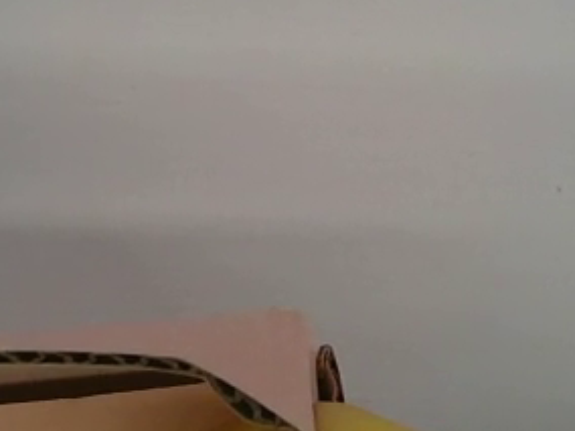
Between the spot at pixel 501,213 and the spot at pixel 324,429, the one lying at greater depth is the spot at pixel 501,213.
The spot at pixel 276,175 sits 23.1 centimetres from the camera.
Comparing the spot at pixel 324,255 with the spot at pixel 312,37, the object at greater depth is the spot at pixel 312,37.
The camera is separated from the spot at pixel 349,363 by 20.5 centimetres.
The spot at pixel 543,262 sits 21.8 centimetres from the camera.
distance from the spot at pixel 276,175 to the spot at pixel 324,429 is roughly 14.9 centimetres
